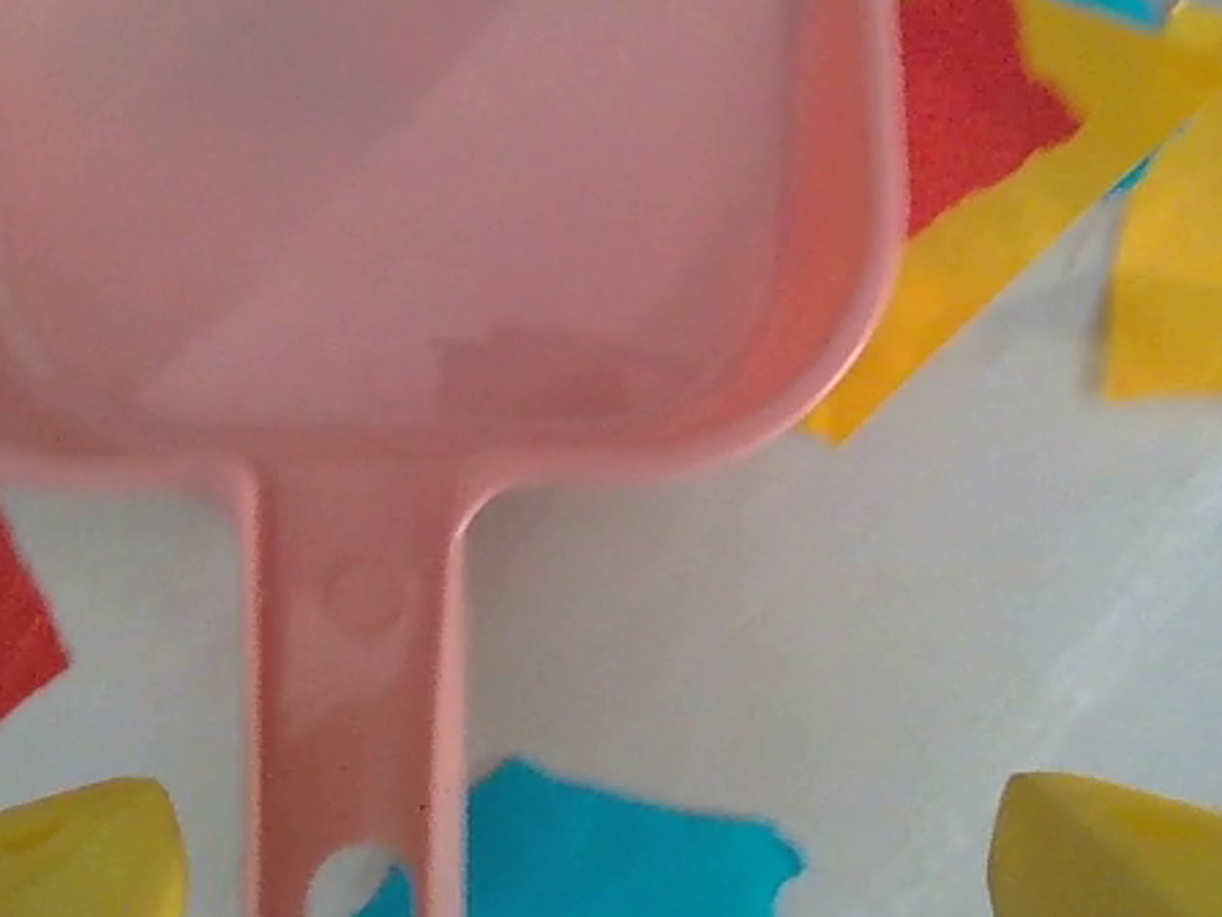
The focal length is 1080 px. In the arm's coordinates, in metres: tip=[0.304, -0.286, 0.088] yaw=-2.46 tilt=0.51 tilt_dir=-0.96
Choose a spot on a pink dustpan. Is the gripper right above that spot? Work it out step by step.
Pink dustpan: at (353, 159)
Spot straight below the gripper: (568, 690)
Gap right in the picture ≈ -0.032 m
Gap up in the picture ≈ 0.080 m
Picture right, in the arm's axes = (cos(yaw), sin(yaw)) = (cos(-2.46), sin(-2.46)) = (-0.777, -0.630)
Picture up, in the arm's axes = (-sin(yaw), cos(yaw)) = (0.630, -0.777)
Move = gap right · picture right + gap up · picture up = -0.032 · (-0.777, -0.630) + 0.080 · (0.630, -0.777) = (0.075, -0.042) m
Goal = tip + move = (0.304, -0.286) + (0.075, -0.042) = (0.379, -0.328) m
Length of the move = √(0.075² + (-0.042)²) = 0.086 m
Lined up (within 0.02 m)? 0.086 ≥ 0.02, so no
